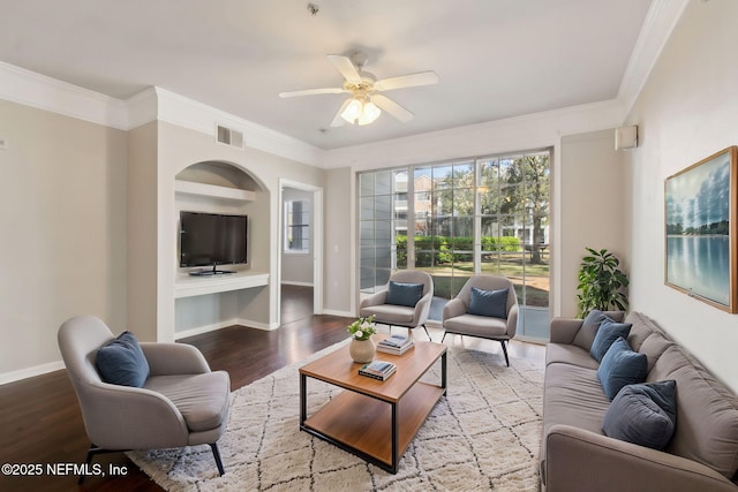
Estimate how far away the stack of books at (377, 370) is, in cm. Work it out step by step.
Opposite edges: (361, 367), (394, 373)
Actual size ~ 23.3 cm
Size in pixels = sqrt((394 - 361)**2 + (373 - 367)**2) = 34 px
Focal length ~ 330 px
Depth = focal length * actual size / size in pixels = 330 * 23.3 / 34 = 226.1 cm
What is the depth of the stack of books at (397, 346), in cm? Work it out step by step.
Opposite edges: (379, 341), (412, 347)
Actual size ~ 27.6 cm
Size in pixels = sqrt((412 - 379)**2 + (347 - 341)**2) = 34 px
Depth = focal length * actual size / size in pixels = 330 * 27.6 / 34 = 267.9 cm
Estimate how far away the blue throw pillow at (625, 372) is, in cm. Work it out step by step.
Opposite edges: (598, 381), (645, 354)
Actual size ~ 31.2 cm
Size in pixels = sqrt((645 - 598)**2 + (381 - 354)**2) = 54 px
Depth = focal length * actual size / size in pixels = 330 * 31.2 / 54 = 190.7 cm
